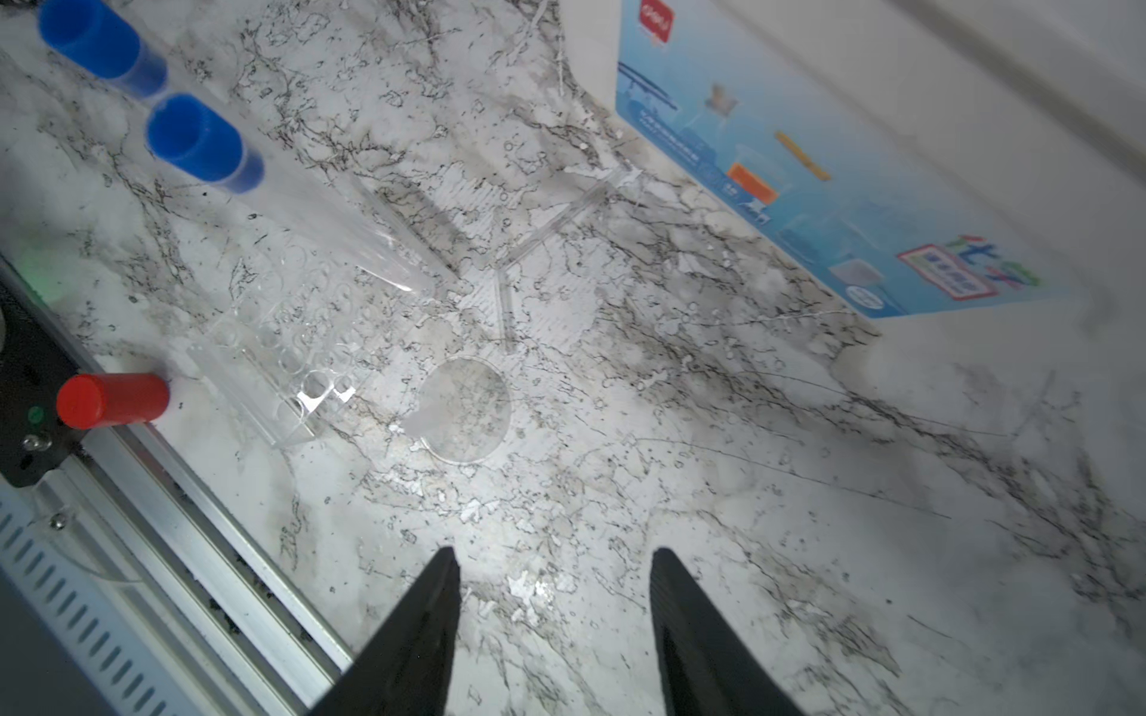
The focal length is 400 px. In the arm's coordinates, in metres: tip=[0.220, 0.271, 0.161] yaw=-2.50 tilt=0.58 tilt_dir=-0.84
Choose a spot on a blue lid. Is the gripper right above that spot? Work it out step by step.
Blue lid: at (193, 138)
Spot straight below the gripper: (566, 461)
Offset right in the image ~ -0.081 m
Offset up in the image ~ 0.094 m
Image right, in the arm's axes = (cos(yaw), sin(yaw)) = (cos(-2.50), sin(-2.50)) = (-0.801, -0.598)
Image up, in the arm's axes = (-sin(yaw), cos(yaw)) = (0.598, -0.801)
Move = offset right * image right + offset up * image up = -0.081 * (-0.801, -0.598) + 0.094 * (0.598, -0.801) = (0.121, -0.027) m
New position = tip + move = (0.220, 0.271) + (0.121, -0.027) = (0.341, 0.244) m
Distance to move = sqrt(0.121**2 + (-0.027)**2) = 0.124 m
Lined up (within 0.02 m)? 0.124 >= 0.02, so no
